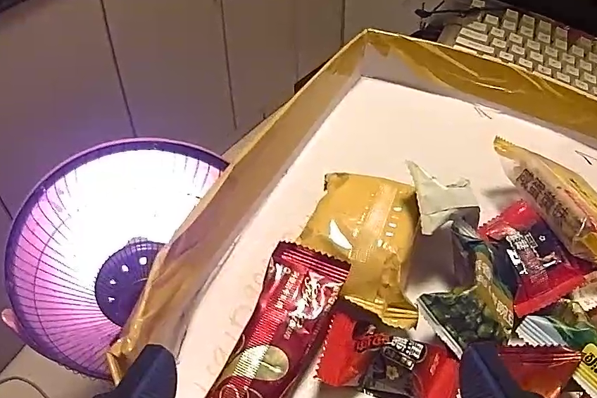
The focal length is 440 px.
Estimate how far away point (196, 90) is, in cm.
112.8
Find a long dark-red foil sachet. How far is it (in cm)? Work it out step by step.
Pixel: (274, 341)
Edges: (243, 330), (310, 363)
Size in pixels = sqrt((310 - 243)^2 + (363 - 330)^2) = 75 px
True size ≈ 2.9 cm
Depth = focal length * true size / size in pixels = 440 * 2.9 / 75 = 17.0 cm
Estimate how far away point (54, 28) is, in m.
0.67
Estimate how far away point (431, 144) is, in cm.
28.8
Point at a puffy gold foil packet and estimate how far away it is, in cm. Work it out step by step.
Pixel: (370, 242)
Edges: (310, 249), (411, 252)
Size in pixels = sqrt((411 - 310)^2 + (252 - 249)^2) = 101 px
True size ≈ 4.4 cm
Depth = focal length * true size / size in pixels = 440 * 4.4 / 101 = 19.2 cm
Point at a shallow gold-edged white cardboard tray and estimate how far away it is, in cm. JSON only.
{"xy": [486, 80], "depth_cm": 31.3}
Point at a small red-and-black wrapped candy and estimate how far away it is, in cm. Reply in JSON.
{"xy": [387, 358], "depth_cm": 16.0}
